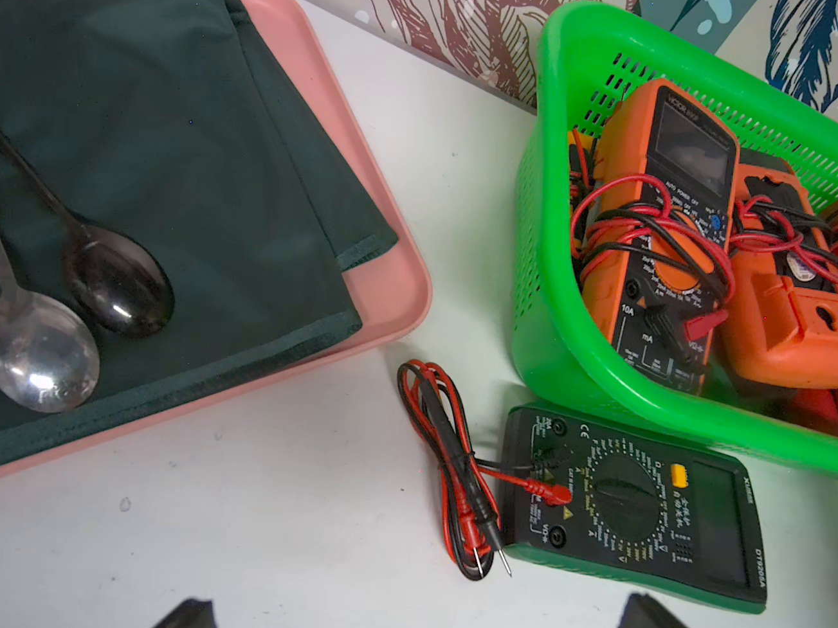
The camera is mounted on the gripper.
[request] Swinging the camera to the left, is the green basket near (x=604, y=50) lost from view earlier or later than the middle of the current shot?
[reply] earlier
[request] If you push the orange multimeter near (x=656, y=288) sideways from its left side, as seen from the camera, does it move away from the gripper or toward the gripper?
[reply] away from the gripper
